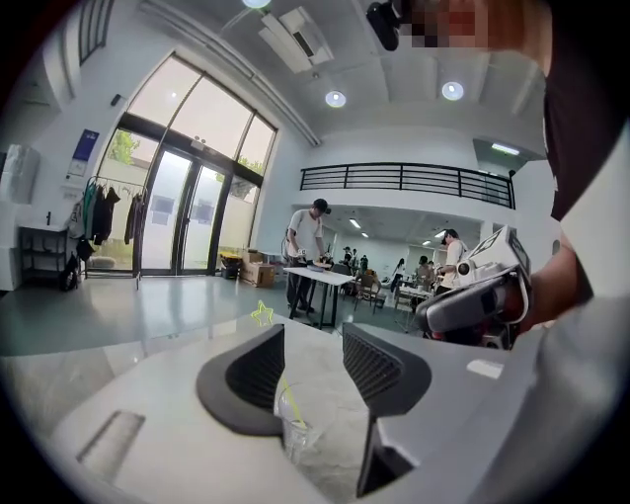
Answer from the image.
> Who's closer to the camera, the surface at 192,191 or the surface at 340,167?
the surface at 192,191
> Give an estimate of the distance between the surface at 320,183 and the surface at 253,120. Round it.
around 2.6 meters
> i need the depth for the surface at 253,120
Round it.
around 3.0 meters
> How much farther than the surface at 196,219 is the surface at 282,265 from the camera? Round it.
around 1.4 meters
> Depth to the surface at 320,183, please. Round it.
around 4.2 meters
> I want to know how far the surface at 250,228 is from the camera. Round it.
around 3.7 meters
